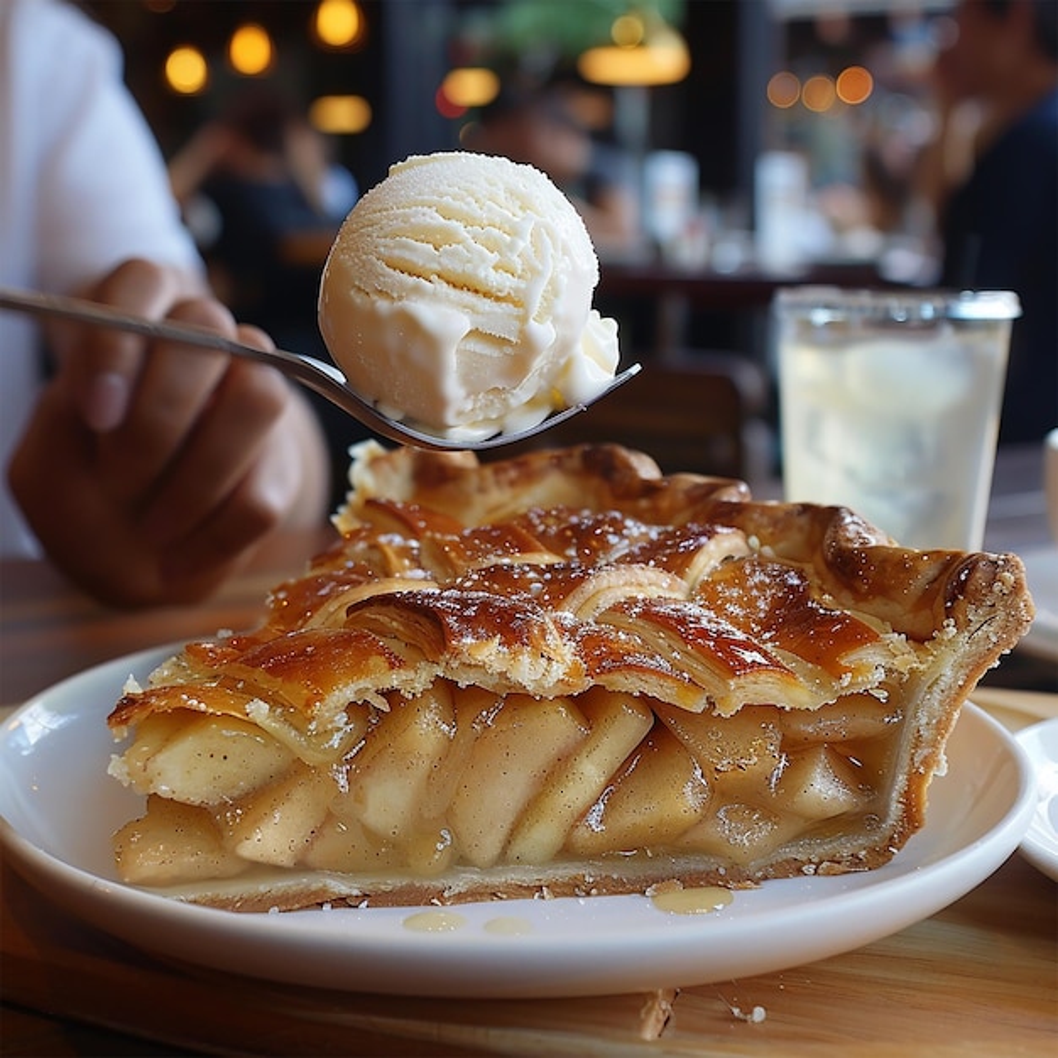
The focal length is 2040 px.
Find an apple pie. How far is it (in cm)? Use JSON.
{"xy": [561, 693], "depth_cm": 29.8}
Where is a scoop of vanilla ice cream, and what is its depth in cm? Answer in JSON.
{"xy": [465, 298], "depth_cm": 31.3}
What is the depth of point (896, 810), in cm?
30.6
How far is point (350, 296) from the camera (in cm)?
31.3
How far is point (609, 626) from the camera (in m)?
0.306
